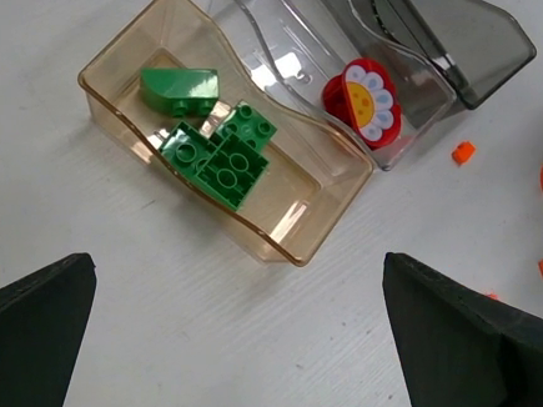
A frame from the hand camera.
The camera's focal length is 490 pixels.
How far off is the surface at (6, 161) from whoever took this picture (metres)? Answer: approximately 0.293 metres
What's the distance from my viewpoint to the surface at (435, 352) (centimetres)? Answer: approximately 11.0 centimetres
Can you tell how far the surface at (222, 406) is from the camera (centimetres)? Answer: approximately 31.0 centimetres
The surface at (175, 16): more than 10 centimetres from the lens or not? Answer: yep
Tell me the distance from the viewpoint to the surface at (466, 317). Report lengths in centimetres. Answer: approximately 9.3 centimetres
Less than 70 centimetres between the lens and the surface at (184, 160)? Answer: yep
